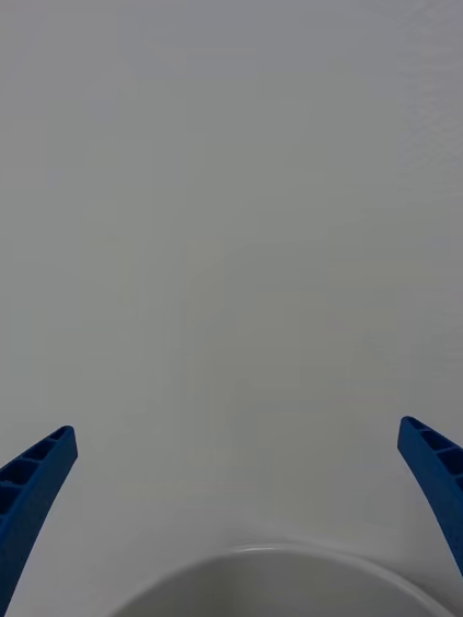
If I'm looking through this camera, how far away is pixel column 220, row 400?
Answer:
Depth: 0.257 m.
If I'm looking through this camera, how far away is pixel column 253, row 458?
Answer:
Depth: 0.254 m.
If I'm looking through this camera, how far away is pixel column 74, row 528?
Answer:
Depth: 0.342 m.
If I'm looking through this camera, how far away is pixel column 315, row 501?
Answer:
Depth: 0.241 m.
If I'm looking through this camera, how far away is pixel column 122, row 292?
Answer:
Depth: 0.277 m.
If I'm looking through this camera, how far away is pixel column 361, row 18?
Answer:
Depth: 0.192 m.
